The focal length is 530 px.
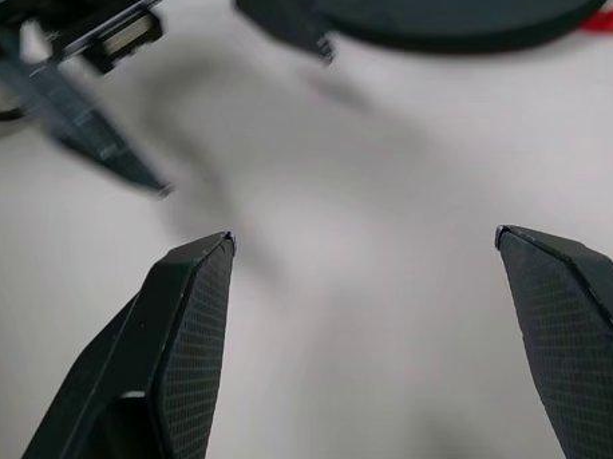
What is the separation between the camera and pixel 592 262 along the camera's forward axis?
77 mm

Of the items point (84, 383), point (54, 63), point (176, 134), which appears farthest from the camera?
point (176, 134)

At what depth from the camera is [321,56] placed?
178 mm

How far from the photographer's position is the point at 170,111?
0.797 ft

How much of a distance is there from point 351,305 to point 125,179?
76mm

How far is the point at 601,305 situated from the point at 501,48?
214 mm

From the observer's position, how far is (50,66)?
0.150m

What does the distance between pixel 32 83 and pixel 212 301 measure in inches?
4.05

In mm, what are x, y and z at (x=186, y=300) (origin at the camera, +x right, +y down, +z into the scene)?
(-16, 10, 73)

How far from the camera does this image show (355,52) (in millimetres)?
261

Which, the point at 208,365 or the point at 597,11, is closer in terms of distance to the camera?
the point at 208,365

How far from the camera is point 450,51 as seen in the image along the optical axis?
255 millimetres

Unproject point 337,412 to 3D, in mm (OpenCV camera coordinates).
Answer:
(8, 47, 138)

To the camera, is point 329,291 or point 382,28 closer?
point 329,291

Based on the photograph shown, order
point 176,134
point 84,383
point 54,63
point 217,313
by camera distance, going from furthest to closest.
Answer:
1. point 176,134
2. point 54,63
3. point 217,313
4. point 84,383

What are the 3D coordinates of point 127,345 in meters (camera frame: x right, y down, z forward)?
(-0.022, 0.015, 0.067)

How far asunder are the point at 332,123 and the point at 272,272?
8.1 cm

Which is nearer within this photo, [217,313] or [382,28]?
[217,313]

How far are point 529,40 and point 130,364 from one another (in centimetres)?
24.8

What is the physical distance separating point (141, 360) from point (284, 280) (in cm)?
11.4

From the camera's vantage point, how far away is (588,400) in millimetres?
71

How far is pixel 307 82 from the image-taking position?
249 mm

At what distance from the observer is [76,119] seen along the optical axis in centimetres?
14.3
